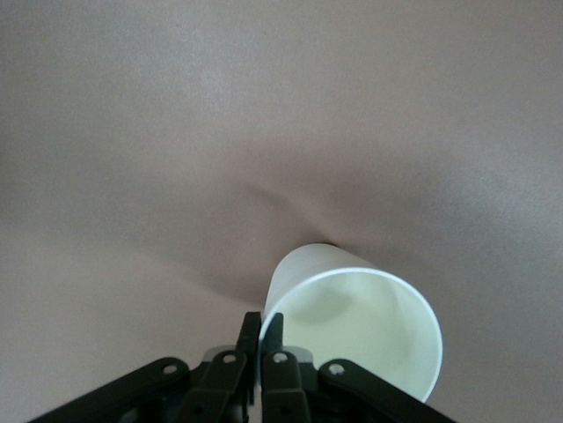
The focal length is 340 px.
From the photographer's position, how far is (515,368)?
0.235 m

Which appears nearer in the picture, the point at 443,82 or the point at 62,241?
the point at 443,82

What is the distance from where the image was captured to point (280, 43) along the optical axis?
0.619 ft

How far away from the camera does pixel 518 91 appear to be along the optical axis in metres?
0.190

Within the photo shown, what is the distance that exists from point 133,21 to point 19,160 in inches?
4.43

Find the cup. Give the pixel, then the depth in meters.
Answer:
[356,322], 0.205 meters

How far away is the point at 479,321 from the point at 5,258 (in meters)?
0.323

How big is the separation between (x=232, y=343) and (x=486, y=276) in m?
0.176

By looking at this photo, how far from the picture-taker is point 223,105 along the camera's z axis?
0.652 feet

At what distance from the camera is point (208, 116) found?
20.1 cm

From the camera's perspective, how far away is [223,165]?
20.8 centimetres

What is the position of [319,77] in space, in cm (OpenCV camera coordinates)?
(2.0, -7.8, 19.3)

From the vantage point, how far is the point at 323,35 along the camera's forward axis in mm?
187

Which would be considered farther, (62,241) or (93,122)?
(62,241)

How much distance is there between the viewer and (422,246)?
0.706ft

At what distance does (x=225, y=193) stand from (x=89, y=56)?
110mm

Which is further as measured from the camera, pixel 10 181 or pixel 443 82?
pixel 10 181

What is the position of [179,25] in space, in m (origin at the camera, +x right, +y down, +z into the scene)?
(-0.059, -0.106, 0.188)
